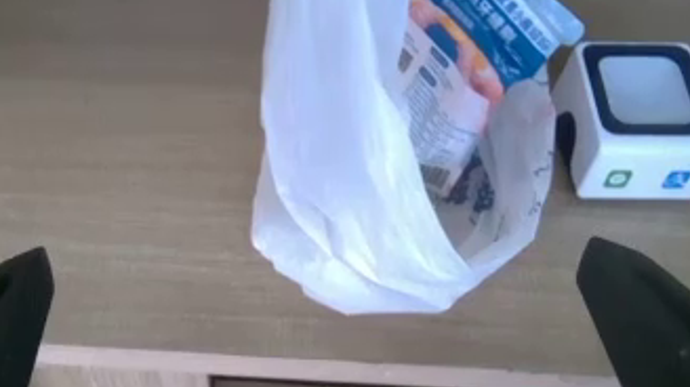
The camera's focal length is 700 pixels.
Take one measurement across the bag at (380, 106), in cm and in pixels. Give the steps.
Physical size ≈ 20.3 cm
Edge pixels: (261, 97), (553, 120)
Size in pixels = √((553 − 261)² + (120 − 97)²) = 293 px
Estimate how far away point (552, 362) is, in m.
0.435
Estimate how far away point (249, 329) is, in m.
0.447
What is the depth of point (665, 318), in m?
0.102
